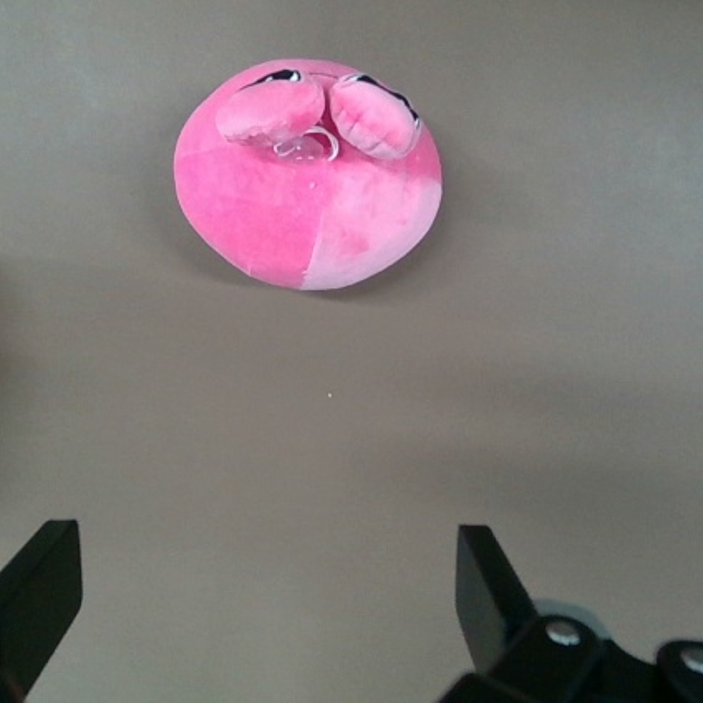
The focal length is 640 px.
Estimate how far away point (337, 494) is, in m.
0.564
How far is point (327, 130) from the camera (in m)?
0.381
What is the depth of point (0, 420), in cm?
56.3
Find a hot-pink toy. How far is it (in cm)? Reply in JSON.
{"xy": [307, 171], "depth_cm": 39.7}
